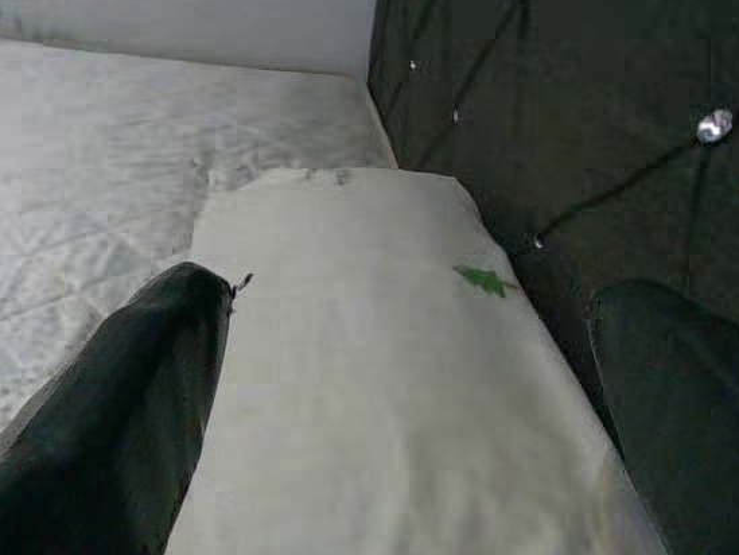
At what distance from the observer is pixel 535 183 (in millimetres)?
485

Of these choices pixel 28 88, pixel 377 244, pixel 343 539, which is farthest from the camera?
pixel 28 88

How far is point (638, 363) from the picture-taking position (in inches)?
3.40

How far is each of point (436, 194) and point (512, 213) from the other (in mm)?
88

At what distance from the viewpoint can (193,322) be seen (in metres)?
0.08

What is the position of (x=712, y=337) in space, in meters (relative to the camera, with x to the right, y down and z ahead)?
(0.047, 0.008, 0.075)

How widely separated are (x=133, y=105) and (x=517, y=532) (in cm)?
101.6

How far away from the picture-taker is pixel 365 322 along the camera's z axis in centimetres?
38.3

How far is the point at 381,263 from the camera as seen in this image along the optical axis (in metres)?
0.44

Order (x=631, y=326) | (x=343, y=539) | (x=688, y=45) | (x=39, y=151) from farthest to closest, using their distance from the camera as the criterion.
(x=39, y=151) → (x=688, y=45) → (x=343, y=539) → (x=631, y=326)

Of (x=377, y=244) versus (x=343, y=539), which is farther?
(x=377, y=244)

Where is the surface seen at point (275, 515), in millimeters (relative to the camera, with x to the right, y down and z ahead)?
(-49, 124, 287)

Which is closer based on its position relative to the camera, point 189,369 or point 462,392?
point 189,369

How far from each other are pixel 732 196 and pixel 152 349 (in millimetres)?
307

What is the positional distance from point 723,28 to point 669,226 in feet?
0.36

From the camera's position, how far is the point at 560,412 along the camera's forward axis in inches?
13.40

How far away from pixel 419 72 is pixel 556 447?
2.269 ft

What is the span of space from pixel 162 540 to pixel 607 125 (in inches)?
15.65

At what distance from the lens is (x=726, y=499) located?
6.8 centimetres

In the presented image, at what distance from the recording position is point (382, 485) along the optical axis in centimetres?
29.1

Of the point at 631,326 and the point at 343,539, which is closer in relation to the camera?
the point at 631,326

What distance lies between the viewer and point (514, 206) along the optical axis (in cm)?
52.2

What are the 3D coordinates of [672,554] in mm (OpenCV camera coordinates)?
(43, 40, 79)
